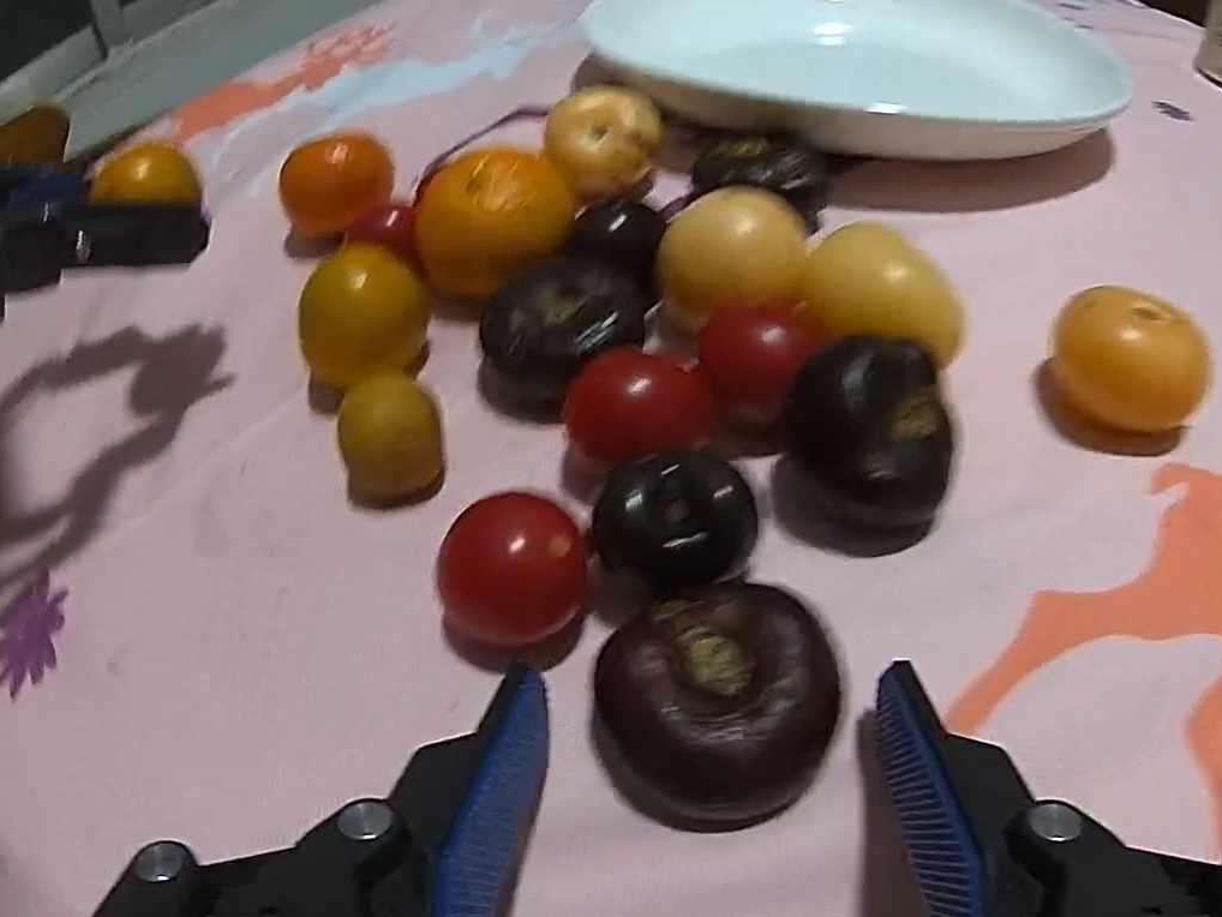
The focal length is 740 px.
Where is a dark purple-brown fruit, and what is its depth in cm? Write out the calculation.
Position in the image: (719, 689)
Opposite edges: (600, 743), (838, 674)
Span in pixels = √((838 - 600)² + (743 - 674)²) = 248 px
True span ≈ 4.0 cm
Distance from the camera = focal length · true span / span in pixels = 740 · 4.0 / 248 = 11.9 cm
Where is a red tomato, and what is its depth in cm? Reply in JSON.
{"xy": [513, 559], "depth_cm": 12.5}
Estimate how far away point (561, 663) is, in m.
0.137
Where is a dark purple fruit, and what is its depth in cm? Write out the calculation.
Position in the image: (672, 521)
Opposite edges: (591, 537), (756, 507)
Span in pixels = √((756 - 591)² + (537 - 507)²) = 168 px
True span ≈ 3.0 cm
Distance from the camera = focal length · true span / span in pixels = 740 · 3.0 / 168 = 13.2 cm
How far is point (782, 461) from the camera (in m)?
0.168
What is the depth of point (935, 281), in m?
0.160
